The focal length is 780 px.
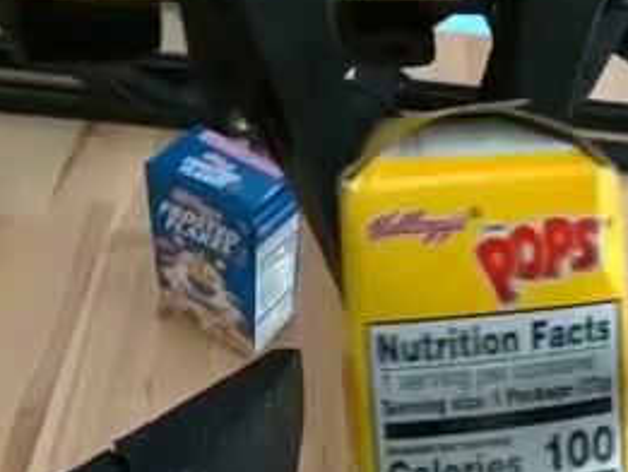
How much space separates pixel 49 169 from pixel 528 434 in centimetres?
53.8

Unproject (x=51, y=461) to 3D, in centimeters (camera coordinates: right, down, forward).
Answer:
(-13.8, 12.0, 44.0)

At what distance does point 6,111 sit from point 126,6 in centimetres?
48.4

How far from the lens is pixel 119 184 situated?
0.589 metres

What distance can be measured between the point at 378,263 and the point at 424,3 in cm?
9.9

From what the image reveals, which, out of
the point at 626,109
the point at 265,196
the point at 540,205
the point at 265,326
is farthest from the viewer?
the point at 626,109

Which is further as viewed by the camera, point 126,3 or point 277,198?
point 277,198

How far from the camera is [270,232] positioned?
42.1 cm

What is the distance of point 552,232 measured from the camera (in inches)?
4.09

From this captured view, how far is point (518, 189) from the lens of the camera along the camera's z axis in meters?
0.104

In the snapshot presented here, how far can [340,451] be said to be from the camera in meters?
0.449

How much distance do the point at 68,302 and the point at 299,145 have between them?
39.8 cm

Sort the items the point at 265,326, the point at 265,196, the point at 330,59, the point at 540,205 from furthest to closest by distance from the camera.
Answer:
the point at 265,326 > the point at 265,196 > the point at 330,59 > the point at 540,205

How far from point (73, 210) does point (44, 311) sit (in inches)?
3.48

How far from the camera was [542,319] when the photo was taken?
105 mm

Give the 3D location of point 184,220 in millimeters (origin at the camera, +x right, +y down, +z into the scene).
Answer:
(-68, -8, 437)

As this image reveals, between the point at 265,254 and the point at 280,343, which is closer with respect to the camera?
the point at 265,254

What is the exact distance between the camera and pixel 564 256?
10.4 cm

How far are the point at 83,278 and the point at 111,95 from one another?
0.171m

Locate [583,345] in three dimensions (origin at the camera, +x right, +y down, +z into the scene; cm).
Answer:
(3.8, 1.5, 10.6)

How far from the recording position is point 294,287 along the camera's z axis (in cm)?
48.9

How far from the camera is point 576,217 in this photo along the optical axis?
104 millimetres

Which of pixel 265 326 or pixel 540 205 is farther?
pixel 265 326
